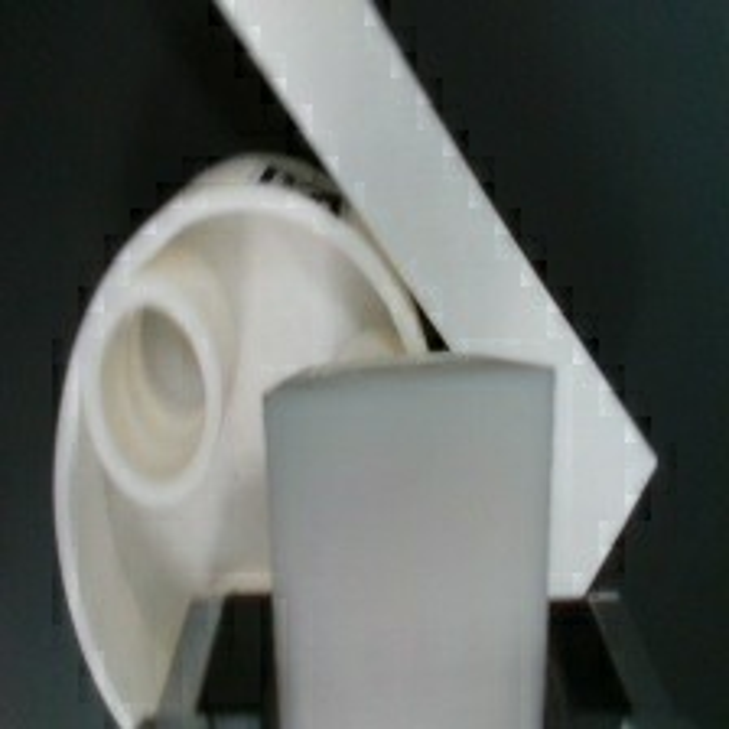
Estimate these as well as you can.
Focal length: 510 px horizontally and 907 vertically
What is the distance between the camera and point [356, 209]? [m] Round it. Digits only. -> 0.12
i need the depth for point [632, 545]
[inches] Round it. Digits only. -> 7
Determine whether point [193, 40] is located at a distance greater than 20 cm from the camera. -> No.
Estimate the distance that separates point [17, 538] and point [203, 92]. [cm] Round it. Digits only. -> 10
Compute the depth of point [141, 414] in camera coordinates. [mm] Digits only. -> 137
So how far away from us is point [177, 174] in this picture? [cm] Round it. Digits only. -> 14
